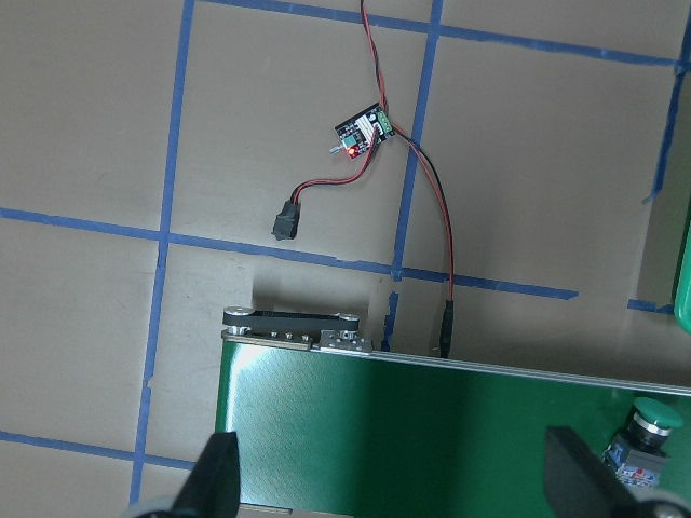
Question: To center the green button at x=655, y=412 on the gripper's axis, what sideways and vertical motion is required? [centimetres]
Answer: 24.8 centimetres to the right and 10.2 centimetres down

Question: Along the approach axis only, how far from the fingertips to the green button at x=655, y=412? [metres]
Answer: 0.258 metres

